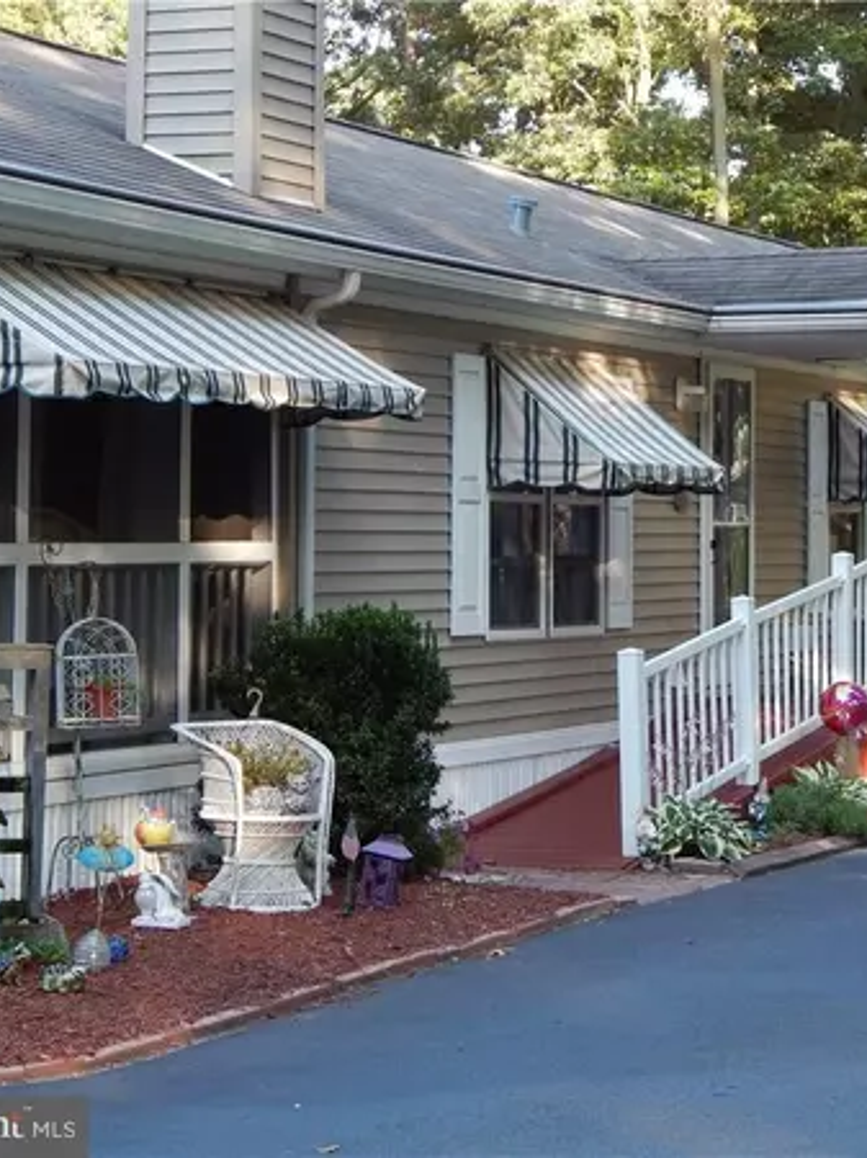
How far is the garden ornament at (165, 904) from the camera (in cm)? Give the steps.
Opposite edges: (132, 920), (192, 920)
Actual span ~ 26.6 cm
Span in pixels = 192 - 132 = 60 px
Focal length ~ 1960 px
Depth = focal length * actual span / span in pixels = 1960 * 26.6 / 60 = 868.9 cm
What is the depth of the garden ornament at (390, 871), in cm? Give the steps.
Opposite edges: (385, 834), (385, 907)
Actual span ~ 35.1 cm
Span in pixels = 907 - 834 = 73 px
Depth = focal length * actual span / span in pixels = 1960 * 35.1 / 73 = 942.4 cm
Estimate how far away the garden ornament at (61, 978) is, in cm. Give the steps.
Opposite edges: (40, 977), (86, 977)
Actual span ~ 17.6 cm
Span in pixels = 86 - 40 = 46 px
Depth = focal length * actual span / span in pixels = 1960 * 17.6 / 46 = 749.9 cm
